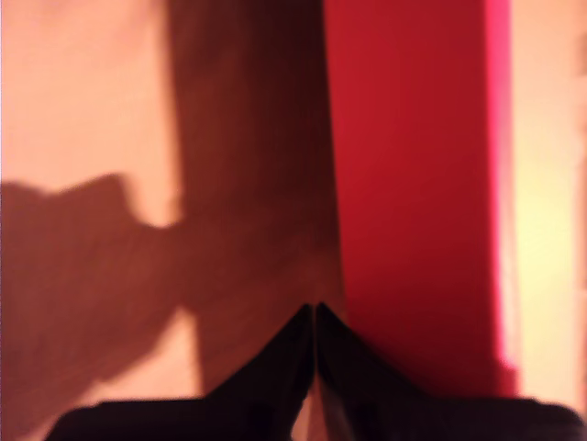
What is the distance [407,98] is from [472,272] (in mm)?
37

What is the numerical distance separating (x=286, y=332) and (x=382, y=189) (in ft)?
0.149

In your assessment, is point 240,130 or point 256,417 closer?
point 256,417

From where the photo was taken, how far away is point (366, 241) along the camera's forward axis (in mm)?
99

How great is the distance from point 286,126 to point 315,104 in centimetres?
2.6

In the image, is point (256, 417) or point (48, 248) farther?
point (48, 248)

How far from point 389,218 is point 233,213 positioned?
94 mm

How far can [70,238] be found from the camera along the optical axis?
12.4cm

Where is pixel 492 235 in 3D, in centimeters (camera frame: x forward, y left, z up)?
(7.7, -3.5, -0.1)

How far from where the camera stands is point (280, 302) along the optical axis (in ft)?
0.652

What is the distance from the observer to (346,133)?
9.7 cm

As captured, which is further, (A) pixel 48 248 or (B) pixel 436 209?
(A) pixel 48 248

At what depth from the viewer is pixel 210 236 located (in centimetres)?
16.4

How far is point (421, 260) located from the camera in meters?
0.089

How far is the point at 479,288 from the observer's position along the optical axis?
80mm

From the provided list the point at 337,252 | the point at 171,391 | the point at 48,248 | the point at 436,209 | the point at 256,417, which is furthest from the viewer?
the point at 337,252

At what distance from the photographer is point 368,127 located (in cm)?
9.2

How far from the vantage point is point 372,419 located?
0.203ft

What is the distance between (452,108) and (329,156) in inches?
5.82

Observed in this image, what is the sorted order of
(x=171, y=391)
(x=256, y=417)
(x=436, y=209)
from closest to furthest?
(x=256, y=417), (x=436, y=209), (x=171, y=391)

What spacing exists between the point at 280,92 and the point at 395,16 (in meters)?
0.114

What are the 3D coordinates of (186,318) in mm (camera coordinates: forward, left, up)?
(157, 44, -34)

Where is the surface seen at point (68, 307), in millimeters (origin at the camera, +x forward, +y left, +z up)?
(125, 70, -23)
